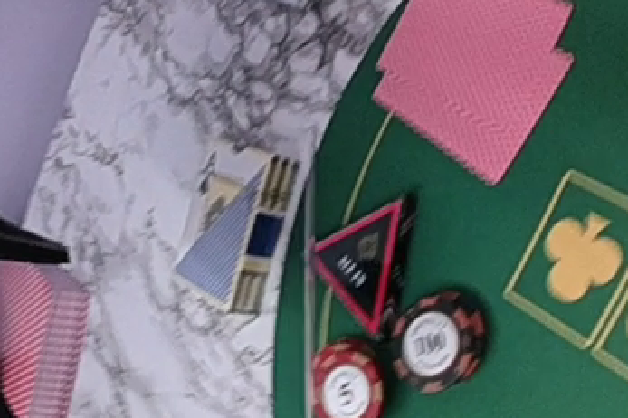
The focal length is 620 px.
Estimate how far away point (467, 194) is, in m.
0.27
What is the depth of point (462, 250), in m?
0.26
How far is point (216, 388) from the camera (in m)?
0.37
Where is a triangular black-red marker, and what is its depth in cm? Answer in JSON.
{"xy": [361, 261], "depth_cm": 28.9}
